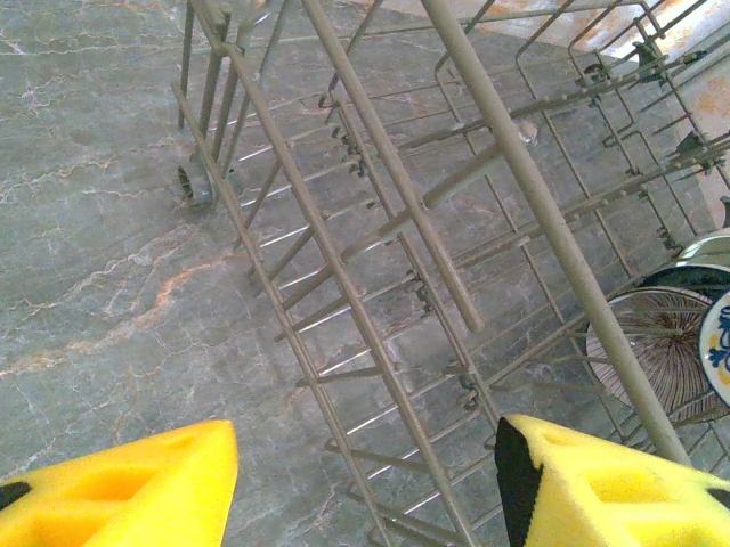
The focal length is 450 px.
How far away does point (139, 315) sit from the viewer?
276 mm

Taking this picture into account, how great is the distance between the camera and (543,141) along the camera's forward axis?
48.2 centimetres

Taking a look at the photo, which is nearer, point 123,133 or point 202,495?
point 202,495

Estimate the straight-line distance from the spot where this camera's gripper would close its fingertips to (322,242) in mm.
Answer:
79

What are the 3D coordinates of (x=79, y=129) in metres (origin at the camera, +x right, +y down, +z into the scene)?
(-0.185, -0.096, 0.294)

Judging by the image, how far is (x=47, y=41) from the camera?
0.992ft

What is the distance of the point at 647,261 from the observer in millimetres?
493

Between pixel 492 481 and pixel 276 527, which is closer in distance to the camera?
pixel 276 527

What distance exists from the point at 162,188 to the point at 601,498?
0.30 meters

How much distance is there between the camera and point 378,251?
357 millimetres

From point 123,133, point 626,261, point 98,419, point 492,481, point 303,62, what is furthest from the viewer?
point 626,261

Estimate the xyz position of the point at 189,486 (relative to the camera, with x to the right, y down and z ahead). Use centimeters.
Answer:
(-2.8, 3.4, 7.2)

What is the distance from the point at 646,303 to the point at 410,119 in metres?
0.25

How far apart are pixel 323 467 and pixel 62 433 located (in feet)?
0.50

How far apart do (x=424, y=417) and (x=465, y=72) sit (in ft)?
0.93

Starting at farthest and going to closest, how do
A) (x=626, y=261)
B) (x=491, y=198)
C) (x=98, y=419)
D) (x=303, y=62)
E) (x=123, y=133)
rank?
(x=626, y=261) > (x=491, y=198) > (x=303, y=62) > (x=123, y=133) > (x=98, y=419)

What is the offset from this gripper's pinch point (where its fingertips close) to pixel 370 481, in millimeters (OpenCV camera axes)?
(6, 103, 204)

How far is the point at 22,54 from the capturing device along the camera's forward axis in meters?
0.29

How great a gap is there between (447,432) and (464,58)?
0.26 metres

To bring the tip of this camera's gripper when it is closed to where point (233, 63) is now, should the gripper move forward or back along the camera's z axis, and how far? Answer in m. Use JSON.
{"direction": "forward", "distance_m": 0.069}

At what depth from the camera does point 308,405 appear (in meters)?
0.30

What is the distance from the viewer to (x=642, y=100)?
1.934 ft

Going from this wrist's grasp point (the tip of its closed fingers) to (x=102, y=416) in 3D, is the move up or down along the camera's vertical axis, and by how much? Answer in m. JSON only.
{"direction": "down", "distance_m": 0.046}

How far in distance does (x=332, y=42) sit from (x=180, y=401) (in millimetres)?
227

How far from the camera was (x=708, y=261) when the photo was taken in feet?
1.37

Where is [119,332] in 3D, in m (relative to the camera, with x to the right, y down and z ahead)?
(-0.145, 0.035, 0.269)

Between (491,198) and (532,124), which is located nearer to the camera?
(491,198)
